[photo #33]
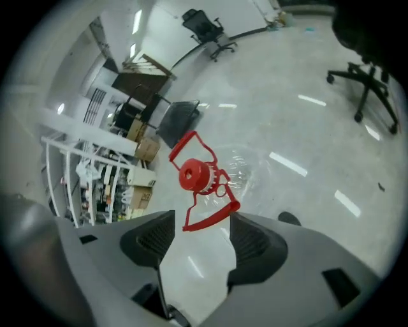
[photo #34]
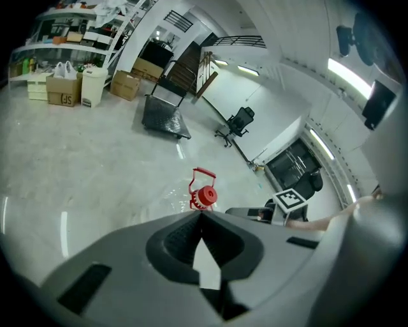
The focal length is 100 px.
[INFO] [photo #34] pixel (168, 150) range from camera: 3.5 ft
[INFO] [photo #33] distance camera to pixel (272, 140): 1.7 ft
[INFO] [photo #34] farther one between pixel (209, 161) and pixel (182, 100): pixel (182, 100)
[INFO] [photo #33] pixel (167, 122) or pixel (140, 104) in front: pixel (167, 122)
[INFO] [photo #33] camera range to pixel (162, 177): 4.4 ft
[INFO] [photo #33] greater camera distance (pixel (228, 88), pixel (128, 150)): pixel (128, 150)
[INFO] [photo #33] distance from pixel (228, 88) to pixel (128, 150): 6.4 ft
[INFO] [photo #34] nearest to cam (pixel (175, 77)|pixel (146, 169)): pixel (146, 169)
